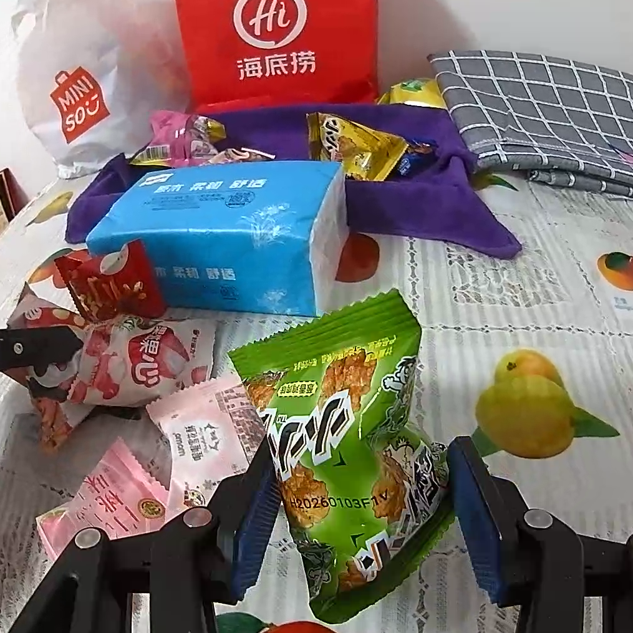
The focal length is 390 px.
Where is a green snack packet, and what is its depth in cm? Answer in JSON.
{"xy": [355, 459], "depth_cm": 8.1}
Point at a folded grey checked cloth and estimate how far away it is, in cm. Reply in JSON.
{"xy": [567, 116], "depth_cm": 35.9}
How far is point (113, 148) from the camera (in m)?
0.376
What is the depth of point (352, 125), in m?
0.279
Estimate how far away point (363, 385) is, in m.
0.085
